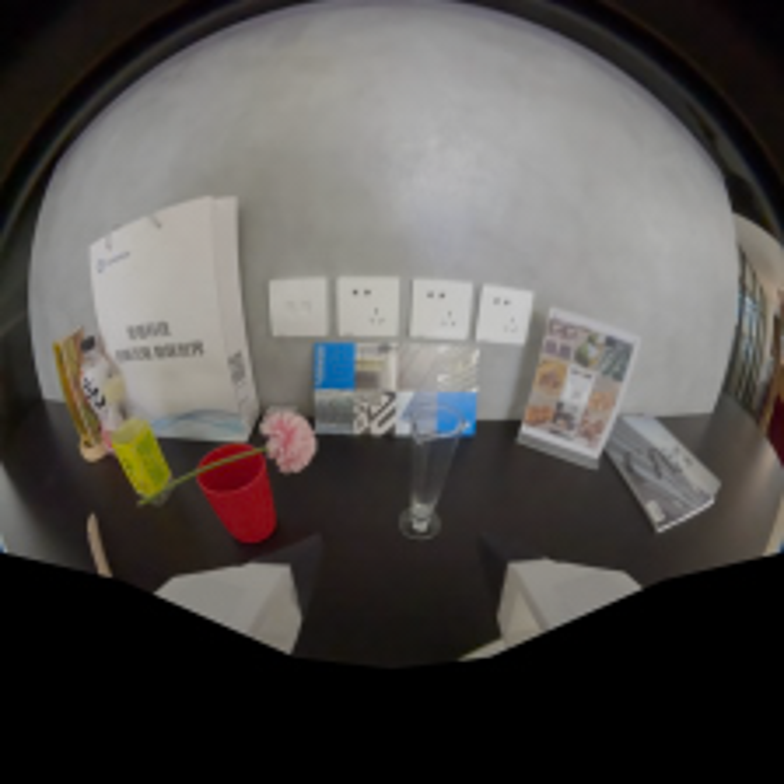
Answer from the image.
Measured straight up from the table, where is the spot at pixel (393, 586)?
0 millimetres

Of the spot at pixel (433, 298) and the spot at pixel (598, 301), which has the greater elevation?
The spot at pixel (598, 301)

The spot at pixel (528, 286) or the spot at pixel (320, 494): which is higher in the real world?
The spot at pixel (528, 286)

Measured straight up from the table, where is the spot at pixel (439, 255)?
261 millimetres

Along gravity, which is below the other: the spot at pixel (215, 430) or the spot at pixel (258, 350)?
The spot at pixel (215, 430)

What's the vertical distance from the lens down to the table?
280 millimetres

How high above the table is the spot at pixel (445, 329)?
156 millimetres

